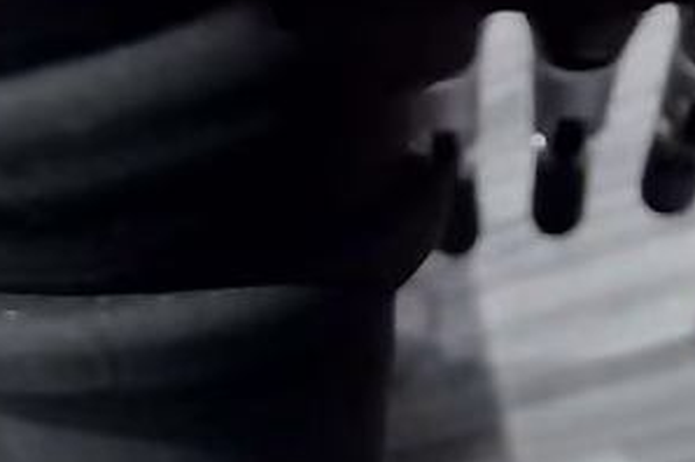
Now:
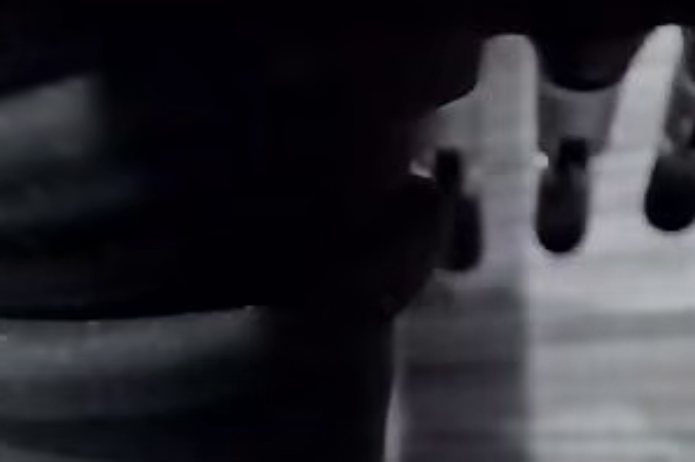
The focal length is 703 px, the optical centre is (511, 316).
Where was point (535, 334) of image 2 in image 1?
[510, 399]
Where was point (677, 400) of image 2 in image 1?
[658, 436]
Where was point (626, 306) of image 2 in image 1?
[590, 355]
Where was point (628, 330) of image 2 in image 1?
[597, 377]
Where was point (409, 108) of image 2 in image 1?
on the gripper
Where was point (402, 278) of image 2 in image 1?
on the gripper
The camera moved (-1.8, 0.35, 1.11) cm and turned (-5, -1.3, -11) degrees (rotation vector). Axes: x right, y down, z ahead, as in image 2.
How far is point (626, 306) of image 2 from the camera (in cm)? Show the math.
Same point in image 1: (590, 355)
Lens distortion: small
With the camera's turn undone = (590, 355) rotated by (5, 1.3, 11) degrees = (603, 310)
Disparity in x = 603 - 626 = -23 px
Pixels from centre = 603 - 511 = 92 px
Depth = (focal length · move right - pixels from centre · move ahead) / disparity = (703 · (-1.8) - 92 · 1.11) / (-23) = (-1265.4 - 102.12) / (-23) = -1367.52 / (-23) = 59.5 cm
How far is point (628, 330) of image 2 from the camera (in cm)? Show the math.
Same point in image 1: (597, 377)
Lens distortion: small
With the camera's turn undone = (597, 377) rotated by (5, 1.3, 11) degrees = (605, 333)
Disparity in x = 605 - 628 = -23 px
Pixels from centre = 605 - 511 = 94 px
Depth = (focal length · move right - pixels from centre · move ahead) / disparity = (703 · (-1.8) - 94 · 1.11) / (-23) = (-1265.4 - 104.34) / (-23) = -1369.74 / (-23) = 59.6 cm
